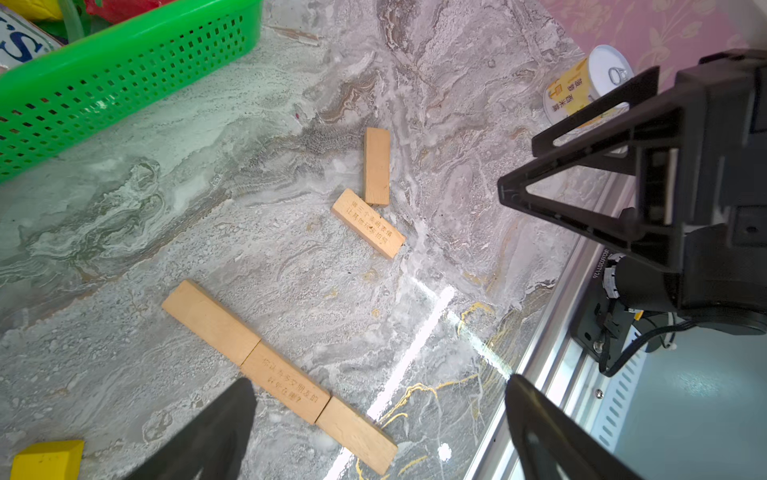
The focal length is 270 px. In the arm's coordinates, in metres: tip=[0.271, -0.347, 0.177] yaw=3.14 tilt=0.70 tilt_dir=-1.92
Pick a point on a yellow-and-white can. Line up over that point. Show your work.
Yellow-and-white can: pixel (582, 87)
Where the gripper would land: (332, 326)
Gap right in the image ≈ 0.279 m
Gap up in the image ≈ 0.249 m
Image right, in the arm's axes = (cos(yaw), sin(yaw)) = (cos(3.14), sin(3.14)) = (-1.000, 0.002)
Image up, in the arm's axes = (-sin(yaw), cos(yaw)) = (-0.002, -1.000)
Move = gap right × image right + gap up × image up = 0.279 × (-1.000, 0.002) + 0.249 × (-0.002, -1.000) = (-0.279, -0.248) m
New position = tip + move = (0.271, -0.347) + (-0.279, -0.248) = (-0.008, -0.595) m
Length of the move = √((-0.279)² + (-0.248)²) = 0.373 m
Lined up before the move (within 0.02 m)? 0.373 ≥ 0.02, so no
